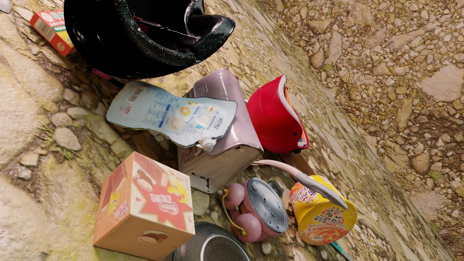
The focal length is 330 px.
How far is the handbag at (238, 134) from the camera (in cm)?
61.3
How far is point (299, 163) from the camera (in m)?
0.98
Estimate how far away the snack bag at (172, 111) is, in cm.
53.7
